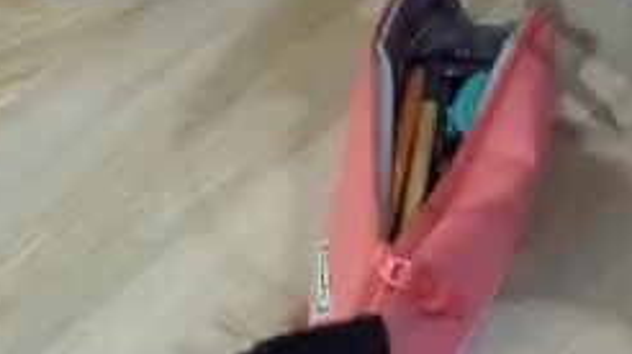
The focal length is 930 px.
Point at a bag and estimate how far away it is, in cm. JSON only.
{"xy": [409, 262], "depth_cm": 41.6}
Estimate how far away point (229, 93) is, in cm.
54.7
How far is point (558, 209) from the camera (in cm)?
52.0
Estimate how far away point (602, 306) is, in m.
0.50
